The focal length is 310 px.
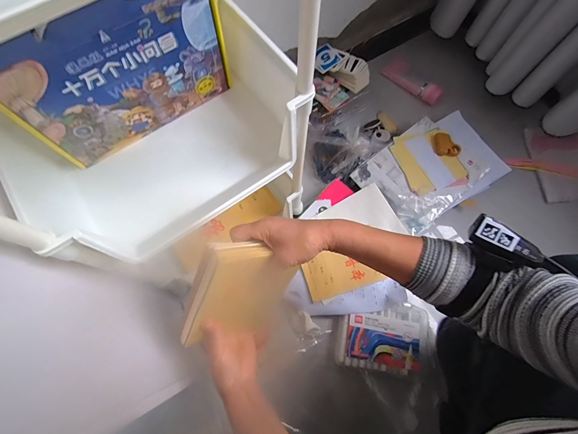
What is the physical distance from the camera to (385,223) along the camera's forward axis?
0.71m

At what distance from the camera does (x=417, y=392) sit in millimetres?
642

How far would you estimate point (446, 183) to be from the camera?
751 mm

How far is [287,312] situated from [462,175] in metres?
0.54

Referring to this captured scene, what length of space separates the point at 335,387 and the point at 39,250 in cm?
59.4

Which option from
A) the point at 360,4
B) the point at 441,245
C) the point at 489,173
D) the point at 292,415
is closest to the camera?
the point at 441,245

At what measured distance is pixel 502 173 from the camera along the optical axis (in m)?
0.74

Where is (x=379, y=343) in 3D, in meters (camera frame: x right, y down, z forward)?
(0.190, 0.268, 0.644)

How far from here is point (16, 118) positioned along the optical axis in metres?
0.34

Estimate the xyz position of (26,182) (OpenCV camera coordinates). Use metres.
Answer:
(-0.302, -0.040, 0.352)

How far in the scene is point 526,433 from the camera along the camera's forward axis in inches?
10.04

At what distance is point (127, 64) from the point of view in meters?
0.36

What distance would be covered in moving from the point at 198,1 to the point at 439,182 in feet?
2.10

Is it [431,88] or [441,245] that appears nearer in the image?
[441,245]

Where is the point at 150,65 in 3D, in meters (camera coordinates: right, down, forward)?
(-0.171, -0.187, 0.376)

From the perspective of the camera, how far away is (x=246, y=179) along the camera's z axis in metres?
0.44

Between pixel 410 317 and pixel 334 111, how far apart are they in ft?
1.67

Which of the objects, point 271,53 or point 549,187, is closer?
point 271,53

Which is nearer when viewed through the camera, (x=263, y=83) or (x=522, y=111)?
(x=263, y=83)

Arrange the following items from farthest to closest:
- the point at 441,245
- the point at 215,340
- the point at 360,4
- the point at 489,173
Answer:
the point at 360,4 > the point at 489,173 > the point at 215,340 > the point at 441,245

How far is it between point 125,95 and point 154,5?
0.378ft

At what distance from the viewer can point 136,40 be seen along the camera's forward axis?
343 millimetres

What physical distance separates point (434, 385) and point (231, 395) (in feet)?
1.52
